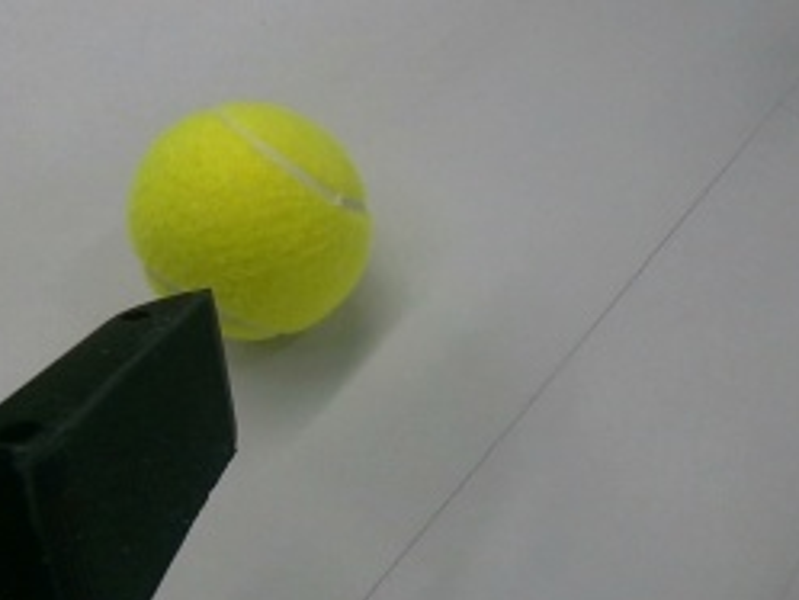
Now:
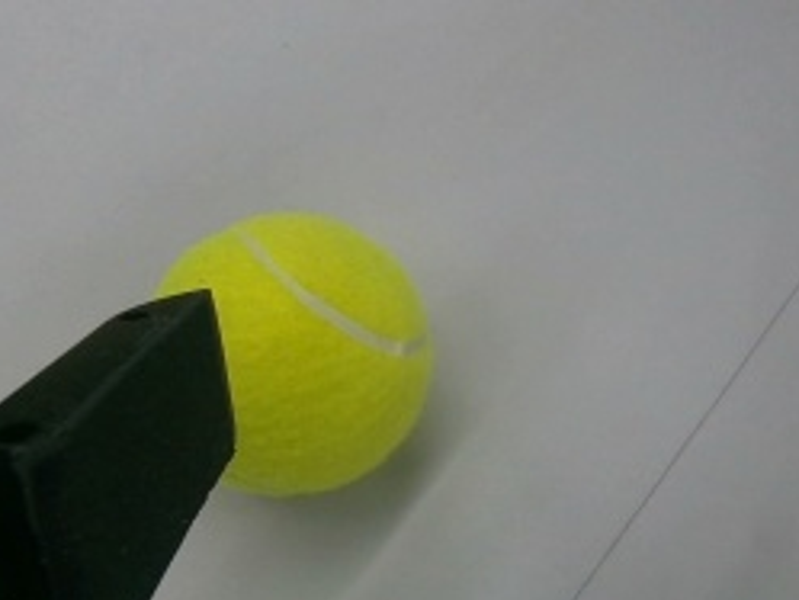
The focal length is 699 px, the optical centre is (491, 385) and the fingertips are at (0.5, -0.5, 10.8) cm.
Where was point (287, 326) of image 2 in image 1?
[244, 164]
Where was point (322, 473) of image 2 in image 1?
[273, 297]
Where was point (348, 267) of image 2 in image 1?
[298, 133]
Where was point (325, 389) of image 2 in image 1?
[275, 217]
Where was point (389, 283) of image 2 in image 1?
[332, 152]
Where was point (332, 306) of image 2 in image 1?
[282, 154]
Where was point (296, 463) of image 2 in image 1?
[250, 283]
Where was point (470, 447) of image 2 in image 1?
[410, 322]
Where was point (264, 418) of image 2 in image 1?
[223, 239]
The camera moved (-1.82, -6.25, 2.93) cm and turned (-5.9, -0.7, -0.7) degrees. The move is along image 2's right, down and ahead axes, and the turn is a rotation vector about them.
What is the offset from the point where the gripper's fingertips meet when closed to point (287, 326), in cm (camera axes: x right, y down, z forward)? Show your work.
Same point in image 1: (244, 164)
Lens distortion: small
With the camera's turn undone = (244, 164) rotated by (5.9, 0.7, 0.7) degrees = (247, 80)
Shift in y = 80 − 326 = -246 px
Pixels from centre = 80 − 385 = -305 px
Depth = (focal length × move down − pixels from centre × move ahead) / shift = (699 × (-6.25) − (-305) × 2.93) / (-246) = (-4368.75 − (-893.65)) / (-246) = -3475.1 / (-246) = 14.1 cm
Right of the camera = (x − centre x) × depth / focal length = (287 − 491) × 14.1 / 699 = -4.1 cm
Down from the camera = (y − centre y) × depth / focal length = (326 − 385) × 14.1 / 699 = -1.2 cm
From the fingertips = (right, down, depth) − fingertips = (-4.1, -1.2, 14.1) − (0.5, -0.5, 10.8) = (-4.6, -0.7, 3.3) cm
Would the fingertips close on that exact spot? no
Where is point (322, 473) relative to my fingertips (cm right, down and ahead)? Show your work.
Same point in image 1: (273, 297)
Lens distortion: small
With the camera's turn undone = (273, 297) rotated by (5.9, 0.7, 0.7) degrees = (280, 220)
Shift in y = 220 − 473 = -253 px
Pixels from centre = 220 − 385 = -165 px
Depth = (focal length × move down − pixels from centre × move ahead) / shift = (699 × (-6.25) − (-165) × 2.93) / (-253) = (-4368.75 − (-483.45)) / (-253) = -3885.3 / (-253) = 15.4 cm
Right of the camera = (x − centre x) × depth / focal length = (322 − 491) × 15.4 / 699 = -3.7 cm
Down from the camera = (y − centre y) × depth / focal length = (473 − 385) × 15.4 / 699 = 1.9 cm
From the fingertips = (right, down, depth) − fingertips = (-3.7, 1.9, 15.4) − (0.5, -0.5, 10.8) = (-4.2, 2.4, 4.6) cm
Would the fingertips close on that exact spot? no
